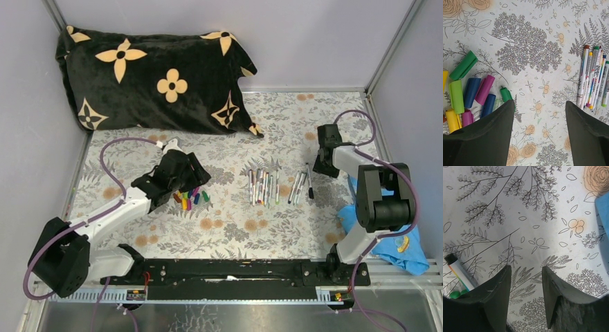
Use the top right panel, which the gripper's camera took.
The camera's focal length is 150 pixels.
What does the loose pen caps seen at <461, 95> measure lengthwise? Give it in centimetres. Physically, the loose pen caps seen at <461, 95> is about 4.1 centimeters in length.
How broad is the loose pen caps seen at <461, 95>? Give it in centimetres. The loose pen caps seen at <461, 95> has a width of 1.5 centimeters.
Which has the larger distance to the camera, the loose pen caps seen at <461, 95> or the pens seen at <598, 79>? Of the loose pen caps seen at <461, 95> and the pens seen at <598, 79>, the one farther from the camera is the pens.
